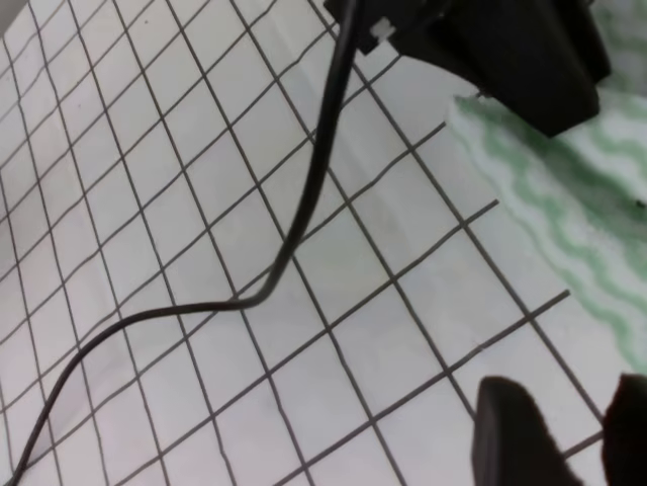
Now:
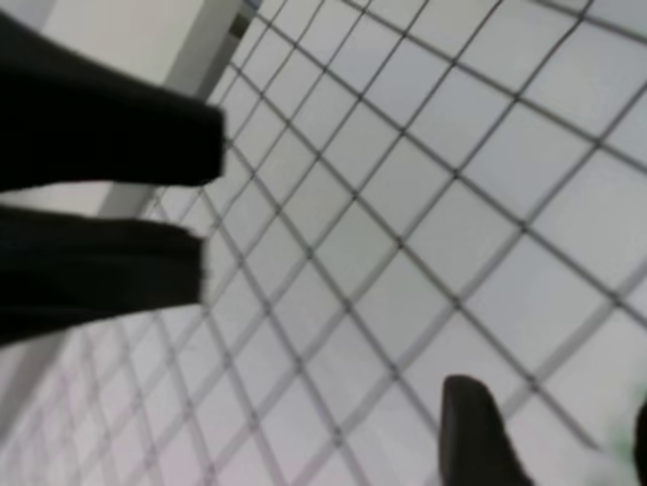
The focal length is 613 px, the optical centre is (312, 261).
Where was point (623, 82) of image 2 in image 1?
out of view
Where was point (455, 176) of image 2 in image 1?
out of view
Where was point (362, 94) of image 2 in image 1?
out of view
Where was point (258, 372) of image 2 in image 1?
[215, 45]
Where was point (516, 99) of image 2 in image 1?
out of view
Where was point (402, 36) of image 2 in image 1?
out of view
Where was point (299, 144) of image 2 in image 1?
out of view
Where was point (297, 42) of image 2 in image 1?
out of view
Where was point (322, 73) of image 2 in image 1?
out of view
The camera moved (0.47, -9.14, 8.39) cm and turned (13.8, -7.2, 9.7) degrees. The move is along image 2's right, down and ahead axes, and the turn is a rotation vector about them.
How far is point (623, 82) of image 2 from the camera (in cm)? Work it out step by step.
In image 1: out of view, so can't triangulate
Depth by eye ≈ 24.3 cm
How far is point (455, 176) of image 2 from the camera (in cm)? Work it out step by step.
In image 1: out of view, so can't triangulate
Depth by eye ≈ 28.8 cm
